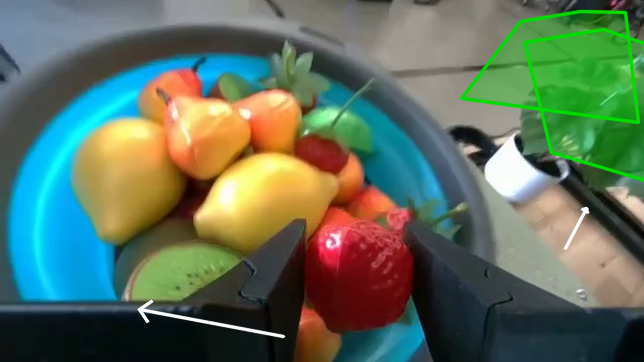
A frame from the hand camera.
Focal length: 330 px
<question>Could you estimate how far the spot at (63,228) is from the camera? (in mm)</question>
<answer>110mm or so.</answer>
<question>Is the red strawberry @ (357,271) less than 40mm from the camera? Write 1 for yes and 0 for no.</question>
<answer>0</answer>
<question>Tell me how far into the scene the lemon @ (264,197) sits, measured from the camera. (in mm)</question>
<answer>The camera is 123mm from the lemon @ (264,197).</answer>
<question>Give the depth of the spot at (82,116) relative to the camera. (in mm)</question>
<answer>The camera is 136mm from the spot at (82,116).</answer>
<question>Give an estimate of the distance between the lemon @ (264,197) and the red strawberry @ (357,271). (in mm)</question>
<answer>~52mm</answer>
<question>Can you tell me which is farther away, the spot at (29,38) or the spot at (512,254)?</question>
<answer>Farther: the spot at (29,38)</answer>
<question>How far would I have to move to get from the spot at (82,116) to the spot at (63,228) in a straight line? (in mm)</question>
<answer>Looks like 53mm.</answer>
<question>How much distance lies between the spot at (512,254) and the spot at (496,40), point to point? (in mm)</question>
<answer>They're about 4223mm apart.</answer>
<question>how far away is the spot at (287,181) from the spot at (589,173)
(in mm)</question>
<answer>430mm or so.</answer>
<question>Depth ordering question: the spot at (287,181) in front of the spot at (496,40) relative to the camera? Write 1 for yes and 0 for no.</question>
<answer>1</answer>
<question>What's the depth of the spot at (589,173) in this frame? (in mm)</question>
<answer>I'd say 393mm.</answer>
